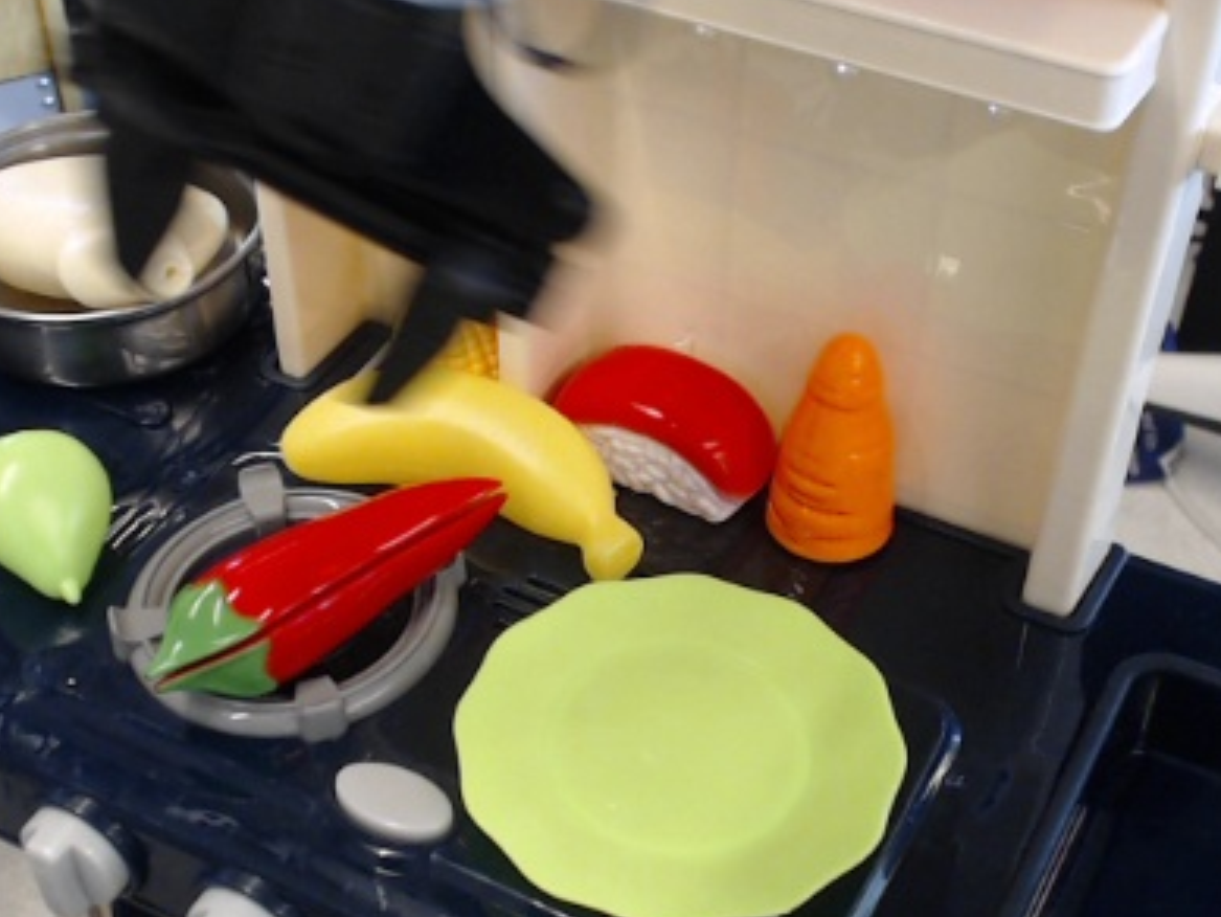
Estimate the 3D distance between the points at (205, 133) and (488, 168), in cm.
5.6
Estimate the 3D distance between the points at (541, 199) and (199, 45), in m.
0.064
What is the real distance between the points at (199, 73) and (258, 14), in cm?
2.0
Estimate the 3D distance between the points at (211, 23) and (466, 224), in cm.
5.7
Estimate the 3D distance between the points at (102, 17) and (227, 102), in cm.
2.6
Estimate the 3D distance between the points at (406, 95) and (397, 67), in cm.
0.6
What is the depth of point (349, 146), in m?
0.331
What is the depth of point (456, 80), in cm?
34.5
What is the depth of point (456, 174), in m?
0.335
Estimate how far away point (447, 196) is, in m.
0.356
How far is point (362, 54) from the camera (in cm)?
31.6
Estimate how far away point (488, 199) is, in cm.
33.6
